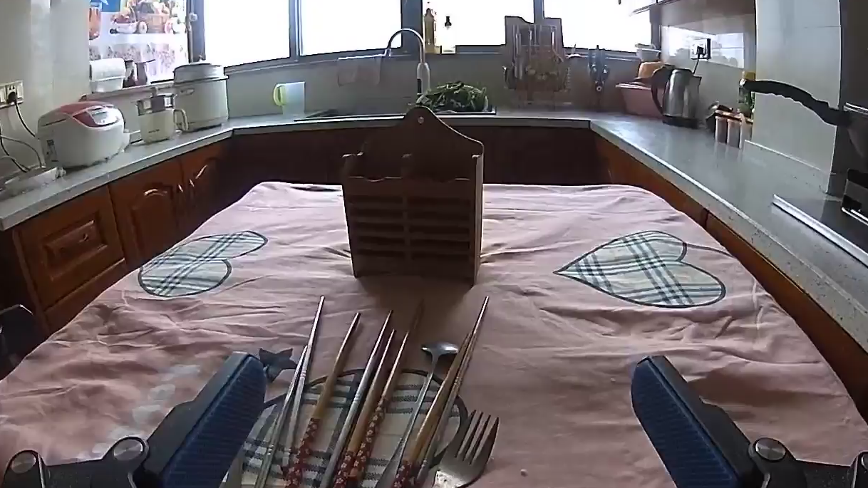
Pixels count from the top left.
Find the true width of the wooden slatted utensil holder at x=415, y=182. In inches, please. 6.0 in
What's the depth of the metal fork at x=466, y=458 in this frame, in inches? 9.6 in
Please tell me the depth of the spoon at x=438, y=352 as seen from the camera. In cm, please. 35.5 cm
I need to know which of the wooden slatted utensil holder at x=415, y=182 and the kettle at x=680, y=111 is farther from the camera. the kettle
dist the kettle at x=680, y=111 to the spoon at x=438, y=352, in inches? 60.4 in
